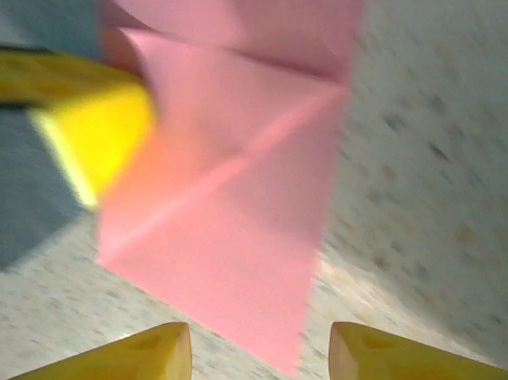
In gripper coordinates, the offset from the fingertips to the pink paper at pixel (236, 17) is 0.01 m to the left, 0.06 m up and 0.06 m forward.
